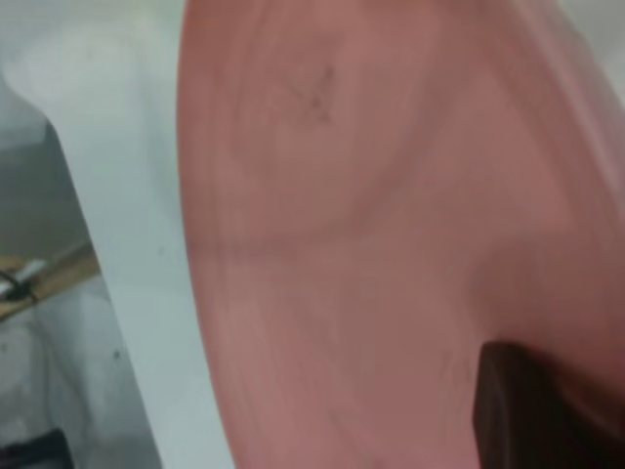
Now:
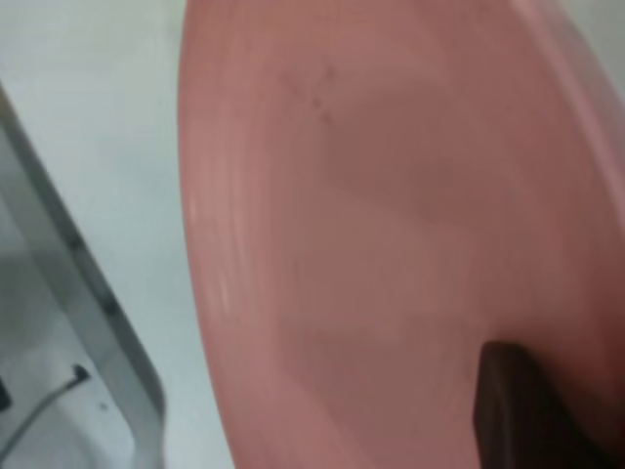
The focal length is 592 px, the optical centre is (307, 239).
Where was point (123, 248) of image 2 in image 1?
out of view
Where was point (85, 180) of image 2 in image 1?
[185, 419]
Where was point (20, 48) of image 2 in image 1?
[144, 262]
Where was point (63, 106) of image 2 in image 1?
[176, 330]
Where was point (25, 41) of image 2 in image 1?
[150, 255]
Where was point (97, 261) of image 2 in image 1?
out of view
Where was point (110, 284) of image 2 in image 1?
out of view
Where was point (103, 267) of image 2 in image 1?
out of view
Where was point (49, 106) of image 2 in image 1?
[161, 328]
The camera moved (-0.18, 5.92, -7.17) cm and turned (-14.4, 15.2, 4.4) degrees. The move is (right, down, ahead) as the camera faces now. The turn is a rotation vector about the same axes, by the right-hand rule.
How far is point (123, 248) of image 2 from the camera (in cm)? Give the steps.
Match in image 1: out of view, so can't triangulate
Depth by eye ≈ 36.4 cm
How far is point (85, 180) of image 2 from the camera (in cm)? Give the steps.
Match in image 1: (185, 419)
Lens distortion: small
With the camera's turn undone = (185, 419) rotated by (14.4, -15.2, -4.4) degrees = (27, 289)
Disparity in y = 289 - 180 = 109 px
Pixels from centre = 289 - 239 = 50 px
Depth = (focal length · move down - pixels from centre · move ahead) / disparity = (592 · 5.92 - 50 · (-7.17)) / 109 = (3504.64 - (-358.5)) / 109 = 3863.14 / 109 = 35.4 cm
